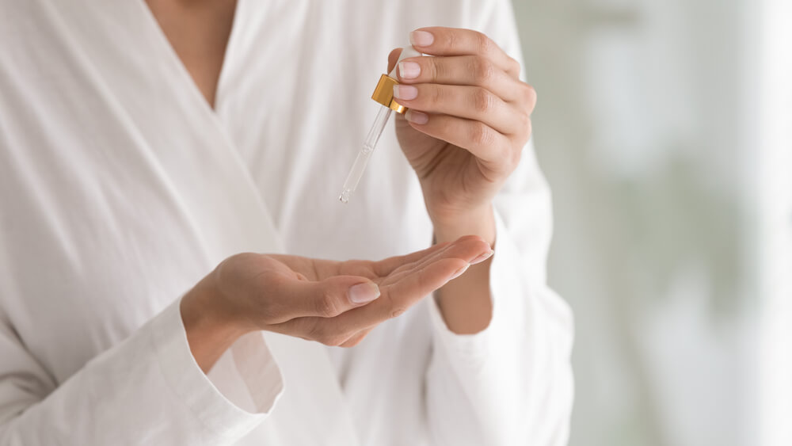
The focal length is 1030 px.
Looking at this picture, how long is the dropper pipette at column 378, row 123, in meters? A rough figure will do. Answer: I'd say 0.09 meters.
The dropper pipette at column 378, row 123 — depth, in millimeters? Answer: 551 millimeters or so.
